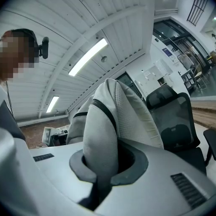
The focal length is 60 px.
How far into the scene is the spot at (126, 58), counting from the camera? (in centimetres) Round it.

It's 228 cm away.

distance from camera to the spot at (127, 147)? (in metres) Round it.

Its depth is about 0.07 m.

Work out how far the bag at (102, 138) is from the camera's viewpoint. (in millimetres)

The camera is 71 mm from the bag at (102, 138).

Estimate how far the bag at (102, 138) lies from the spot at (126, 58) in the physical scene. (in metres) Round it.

It comes to 3.23 m.

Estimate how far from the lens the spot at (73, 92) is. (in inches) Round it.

Looks like 110 in.

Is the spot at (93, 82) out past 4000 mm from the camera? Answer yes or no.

no

